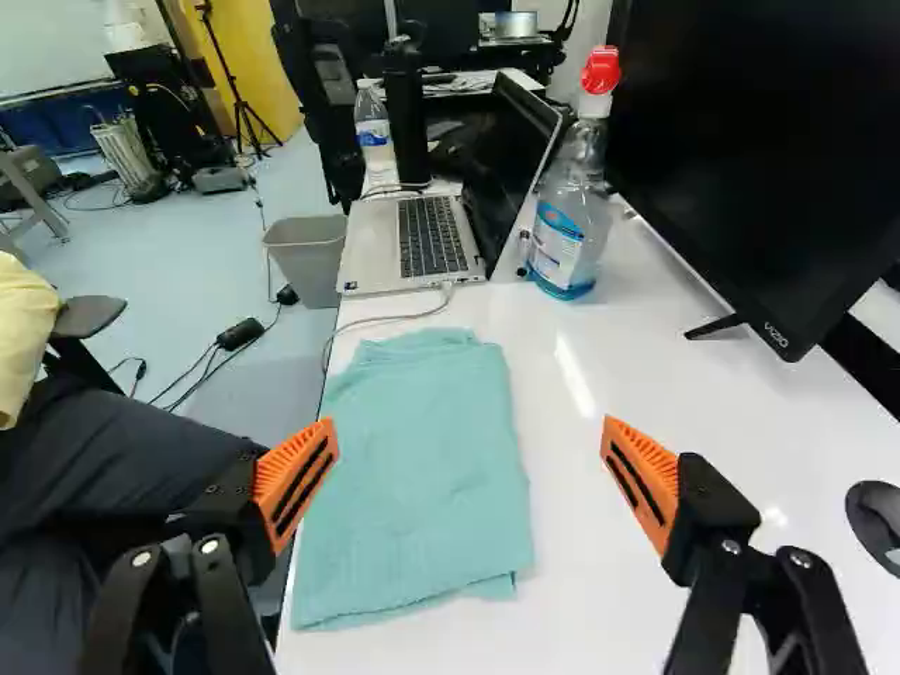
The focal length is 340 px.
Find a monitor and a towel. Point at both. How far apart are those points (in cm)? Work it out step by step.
Monitor: pixel (788, 155), depth ~ 30.8 cm
Towel: pixel (415, 484), depth ~ 29.5 cm
Gap across the image ~ 46.2 cm
Depth gap = 30.8 - 29.5 = 1.3 cm
Straight-line distance = sqrt(gap across the image**2 + depth gap**2) = sqrt(46.2**2 + 1.3**2) = 46.2 cm
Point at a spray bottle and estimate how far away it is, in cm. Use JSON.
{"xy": [568, 211], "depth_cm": 40.1}
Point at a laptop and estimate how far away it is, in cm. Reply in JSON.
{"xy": [409, 245], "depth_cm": 56.5}
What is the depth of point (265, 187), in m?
2.820
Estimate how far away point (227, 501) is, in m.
0.113
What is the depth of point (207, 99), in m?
2.867
